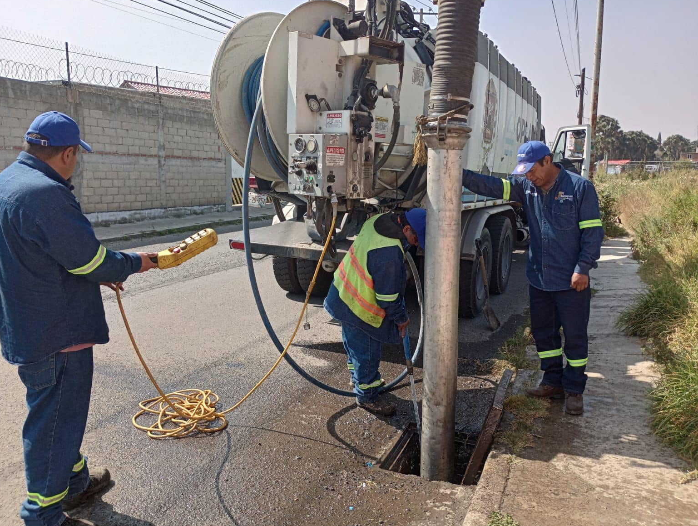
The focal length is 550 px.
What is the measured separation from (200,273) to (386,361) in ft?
12.8

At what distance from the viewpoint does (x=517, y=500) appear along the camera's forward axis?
250 centimetres

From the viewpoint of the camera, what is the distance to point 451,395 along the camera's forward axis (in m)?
2.96

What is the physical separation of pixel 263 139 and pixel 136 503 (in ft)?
9.80

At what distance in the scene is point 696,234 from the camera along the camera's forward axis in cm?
678

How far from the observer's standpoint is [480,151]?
6095mm

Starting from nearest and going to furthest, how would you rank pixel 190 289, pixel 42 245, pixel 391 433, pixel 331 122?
pixel 42 245 → pixel 391 433 → pixel 331 122 → pixel 190 289

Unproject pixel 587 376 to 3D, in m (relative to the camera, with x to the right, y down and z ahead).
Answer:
(1.74, 0.83, 4.00)

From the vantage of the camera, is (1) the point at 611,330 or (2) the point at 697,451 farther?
(1) the point at 611,330

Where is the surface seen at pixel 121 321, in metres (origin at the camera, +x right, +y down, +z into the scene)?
(-2.28, 0.59, 5.51)

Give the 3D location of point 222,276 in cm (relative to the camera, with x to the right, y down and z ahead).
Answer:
(-174, 18, 759)

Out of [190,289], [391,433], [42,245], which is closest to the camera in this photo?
[42,245]

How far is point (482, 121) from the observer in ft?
20.1

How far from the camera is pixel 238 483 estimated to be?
2892mm

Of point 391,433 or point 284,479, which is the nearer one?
point 284,479

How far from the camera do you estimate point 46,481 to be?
7.72 ft

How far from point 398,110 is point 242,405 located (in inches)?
105

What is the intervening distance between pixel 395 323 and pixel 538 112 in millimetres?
7822

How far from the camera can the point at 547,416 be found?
340 centimetres

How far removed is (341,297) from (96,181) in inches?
389

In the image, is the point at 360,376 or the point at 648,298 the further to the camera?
the point at 648,298

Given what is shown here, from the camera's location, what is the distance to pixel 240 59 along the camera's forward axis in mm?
4992

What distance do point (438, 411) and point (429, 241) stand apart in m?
0.93
